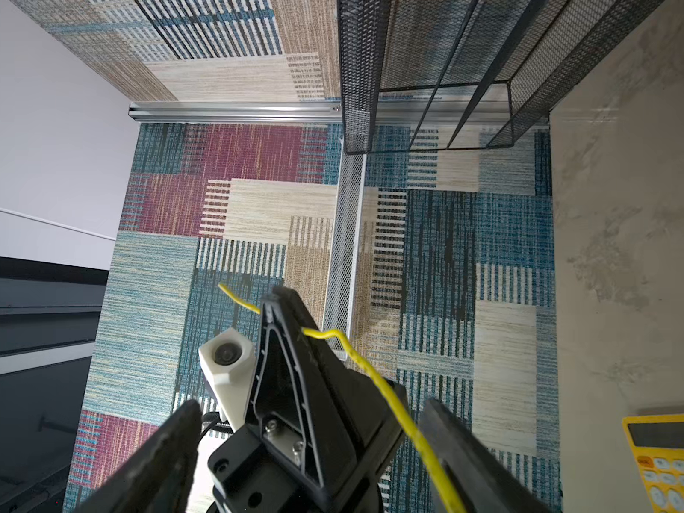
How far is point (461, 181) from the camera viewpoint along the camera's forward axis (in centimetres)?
64.9

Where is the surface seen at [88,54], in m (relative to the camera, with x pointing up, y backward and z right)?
(0.378, -0.521, -0.508)

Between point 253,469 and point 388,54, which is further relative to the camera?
point 388,54

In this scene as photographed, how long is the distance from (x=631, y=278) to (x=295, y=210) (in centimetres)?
54.5

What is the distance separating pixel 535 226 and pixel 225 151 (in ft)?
2.310

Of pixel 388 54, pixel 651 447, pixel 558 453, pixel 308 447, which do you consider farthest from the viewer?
pixel 558 453

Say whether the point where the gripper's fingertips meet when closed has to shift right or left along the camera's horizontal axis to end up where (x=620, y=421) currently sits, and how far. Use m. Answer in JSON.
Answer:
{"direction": "right", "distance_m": 0.354}

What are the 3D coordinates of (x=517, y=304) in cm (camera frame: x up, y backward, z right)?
(-8.8, -60.9, 33.9)

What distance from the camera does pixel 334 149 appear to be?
0.675m

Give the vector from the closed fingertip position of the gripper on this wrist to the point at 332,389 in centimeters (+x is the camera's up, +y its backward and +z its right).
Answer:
(-0.8, -3.9, 0.7)

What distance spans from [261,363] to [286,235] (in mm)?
517

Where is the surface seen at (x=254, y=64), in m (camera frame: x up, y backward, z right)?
(0.354, -0.550, -0.175)

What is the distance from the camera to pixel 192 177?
67.4 cm

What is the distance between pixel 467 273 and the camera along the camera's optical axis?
621mm

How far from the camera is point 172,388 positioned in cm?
60.0

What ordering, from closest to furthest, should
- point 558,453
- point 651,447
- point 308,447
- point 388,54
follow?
point 308,447
point 651,447
point 388,54
point 558,453

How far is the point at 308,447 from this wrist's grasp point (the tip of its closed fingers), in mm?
42

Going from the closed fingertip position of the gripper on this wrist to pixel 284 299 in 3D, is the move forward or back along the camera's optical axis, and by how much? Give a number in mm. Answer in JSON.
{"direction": "forward", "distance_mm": 36}

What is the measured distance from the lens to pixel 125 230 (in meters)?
0.658

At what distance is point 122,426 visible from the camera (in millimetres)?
589

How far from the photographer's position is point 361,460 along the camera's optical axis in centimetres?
13.3

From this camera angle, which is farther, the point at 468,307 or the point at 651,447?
the point at 468,307

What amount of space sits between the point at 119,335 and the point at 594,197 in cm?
93.3

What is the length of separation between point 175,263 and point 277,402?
2.005 feet

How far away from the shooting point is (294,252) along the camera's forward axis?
641 mm

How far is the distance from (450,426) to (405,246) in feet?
1.851

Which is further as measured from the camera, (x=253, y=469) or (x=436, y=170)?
(x=436, y=170)
